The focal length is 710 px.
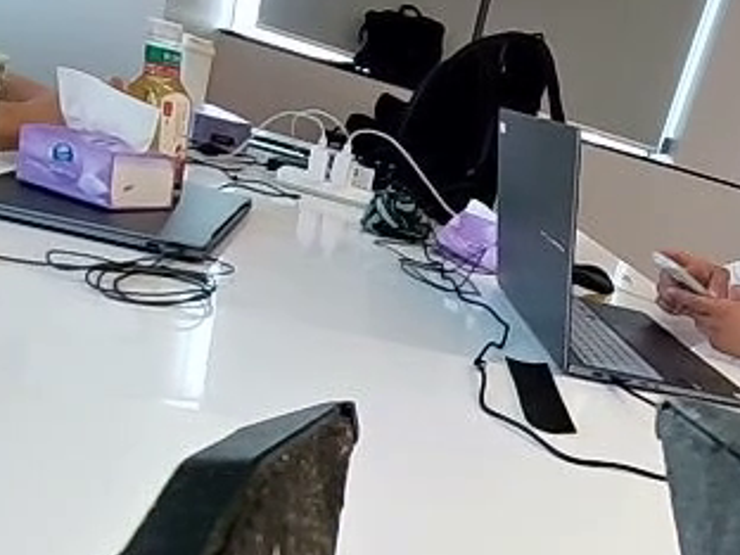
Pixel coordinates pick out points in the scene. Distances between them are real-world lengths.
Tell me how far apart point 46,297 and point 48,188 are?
0.266 meters

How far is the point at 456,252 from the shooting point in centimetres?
106.0

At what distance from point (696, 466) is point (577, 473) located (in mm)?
449

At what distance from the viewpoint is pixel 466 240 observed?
105.8cm

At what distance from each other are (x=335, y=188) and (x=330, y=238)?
26.1 centimetres

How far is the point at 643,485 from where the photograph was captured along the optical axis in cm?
50.2

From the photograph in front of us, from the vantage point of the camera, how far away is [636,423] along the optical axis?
2.024 feet

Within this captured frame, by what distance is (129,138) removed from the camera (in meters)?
0.840

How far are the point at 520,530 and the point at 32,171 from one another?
65.6cm

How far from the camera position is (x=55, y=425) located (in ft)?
1.388

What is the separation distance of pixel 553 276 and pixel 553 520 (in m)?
0.333

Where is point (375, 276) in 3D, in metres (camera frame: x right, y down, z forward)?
(0.009, 0.000, 0.918)

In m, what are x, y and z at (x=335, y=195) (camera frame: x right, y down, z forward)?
(-0.054, -0.137, 1.285)

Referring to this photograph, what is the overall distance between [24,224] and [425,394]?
1.415 ft

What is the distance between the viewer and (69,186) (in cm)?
82.4

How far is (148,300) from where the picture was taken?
648 millimetres

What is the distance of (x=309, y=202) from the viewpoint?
127.6cm

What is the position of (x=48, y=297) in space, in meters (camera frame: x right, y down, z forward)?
(-0.244, 0.019, 0.608)
